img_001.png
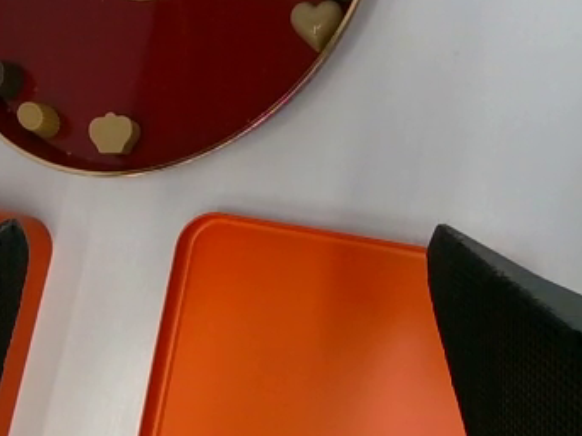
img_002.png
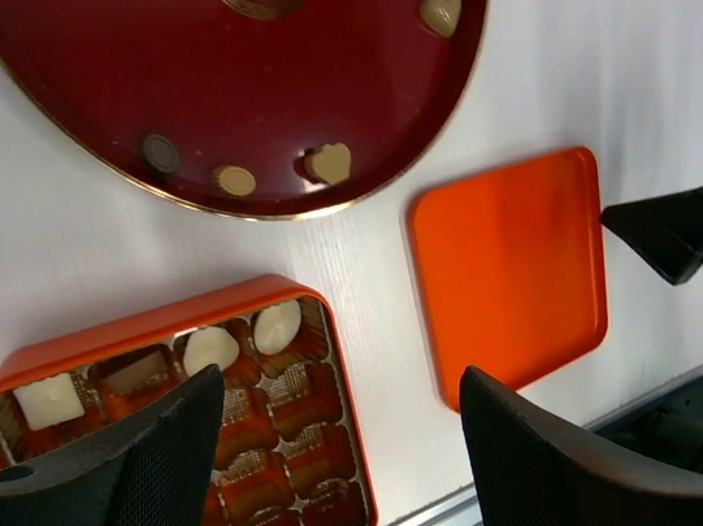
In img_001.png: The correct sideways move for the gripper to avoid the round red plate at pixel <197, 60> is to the right.
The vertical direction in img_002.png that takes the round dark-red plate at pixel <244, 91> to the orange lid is down.
